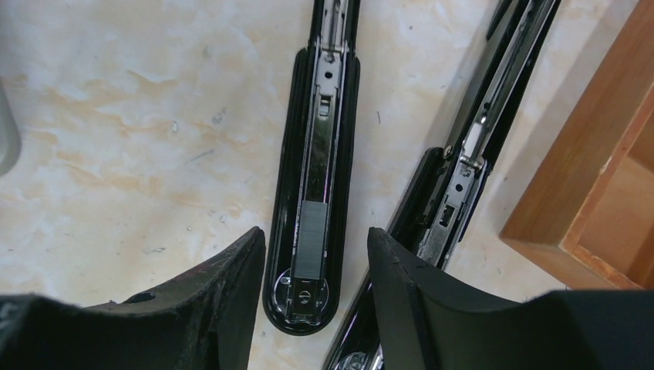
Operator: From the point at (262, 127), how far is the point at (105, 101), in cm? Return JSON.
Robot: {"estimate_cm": 8.8}
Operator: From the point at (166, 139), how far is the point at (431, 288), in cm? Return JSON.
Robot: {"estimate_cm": 16.3}
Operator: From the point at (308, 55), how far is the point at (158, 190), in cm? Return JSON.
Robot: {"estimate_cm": 10.9}
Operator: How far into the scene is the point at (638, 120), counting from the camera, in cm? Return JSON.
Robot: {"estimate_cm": 15.2}
